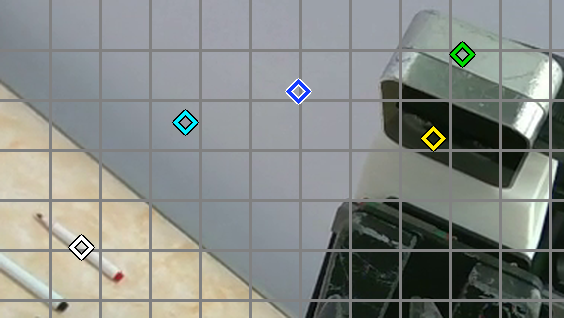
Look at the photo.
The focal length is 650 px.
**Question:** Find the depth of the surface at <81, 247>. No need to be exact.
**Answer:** 0.57 m

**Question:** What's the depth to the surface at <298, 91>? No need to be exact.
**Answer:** 0.68 m

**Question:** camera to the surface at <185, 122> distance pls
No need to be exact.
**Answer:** 0.73 m

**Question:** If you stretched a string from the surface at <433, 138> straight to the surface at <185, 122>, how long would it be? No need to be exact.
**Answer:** 0.58 m

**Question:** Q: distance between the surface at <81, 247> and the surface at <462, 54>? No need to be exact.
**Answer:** 0.47 m

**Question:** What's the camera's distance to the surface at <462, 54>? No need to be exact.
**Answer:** 0.16 m

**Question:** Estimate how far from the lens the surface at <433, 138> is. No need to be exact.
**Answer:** 0.18 m

